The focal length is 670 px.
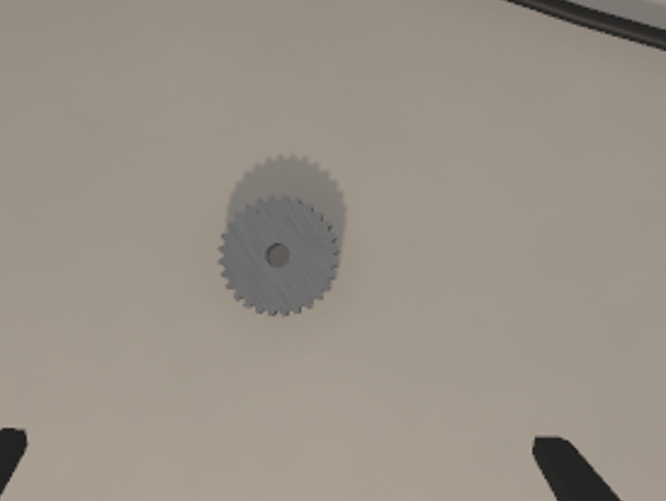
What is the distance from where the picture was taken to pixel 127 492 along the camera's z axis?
0.20 m

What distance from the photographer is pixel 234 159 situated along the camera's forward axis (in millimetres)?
212

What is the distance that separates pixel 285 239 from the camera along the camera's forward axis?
0.20 metres

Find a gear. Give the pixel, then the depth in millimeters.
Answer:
(258, 244), 201 millimeters

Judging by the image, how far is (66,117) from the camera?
0.703ft

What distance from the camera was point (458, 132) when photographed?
8.29 inches

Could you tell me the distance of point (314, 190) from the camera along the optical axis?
0.21 meters

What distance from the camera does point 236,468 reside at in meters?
0.20
